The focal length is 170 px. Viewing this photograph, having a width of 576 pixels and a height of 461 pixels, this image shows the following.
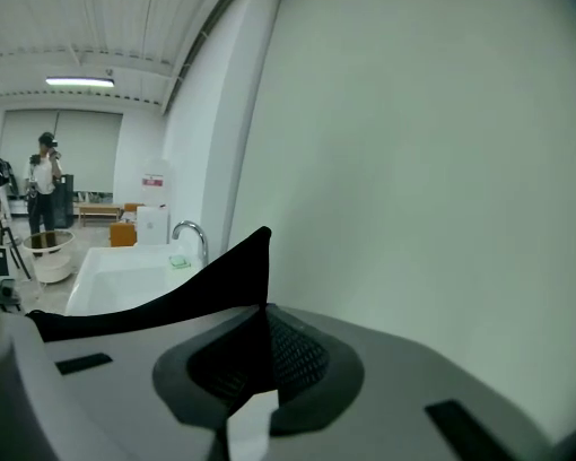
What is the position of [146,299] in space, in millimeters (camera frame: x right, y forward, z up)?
(-582, 550, -306)

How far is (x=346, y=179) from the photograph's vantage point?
395 mm

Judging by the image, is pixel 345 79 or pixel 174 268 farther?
pixel 174 268

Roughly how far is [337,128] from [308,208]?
22.9 centimetres

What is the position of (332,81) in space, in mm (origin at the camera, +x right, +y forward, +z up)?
(142, 391, 423)

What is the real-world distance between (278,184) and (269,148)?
158mm

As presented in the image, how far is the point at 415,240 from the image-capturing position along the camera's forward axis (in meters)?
0.30

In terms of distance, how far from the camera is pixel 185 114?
3.553ft

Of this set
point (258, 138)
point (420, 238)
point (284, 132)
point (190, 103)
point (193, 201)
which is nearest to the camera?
point (420, 238)

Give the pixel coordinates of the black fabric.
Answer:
(234, 274)

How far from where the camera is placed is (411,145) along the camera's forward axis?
28.7cm

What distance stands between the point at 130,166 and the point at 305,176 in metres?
3.86

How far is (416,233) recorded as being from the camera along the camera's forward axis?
0.30 m

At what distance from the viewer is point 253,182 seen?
0.66m

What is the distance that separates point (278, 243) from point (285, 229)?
0.177ft

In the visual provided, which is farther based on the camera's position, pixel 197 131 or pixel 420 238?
pixel 197 131

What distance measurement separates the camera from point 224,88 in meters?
0.56

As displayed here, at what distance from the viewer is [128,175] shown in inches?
95.90
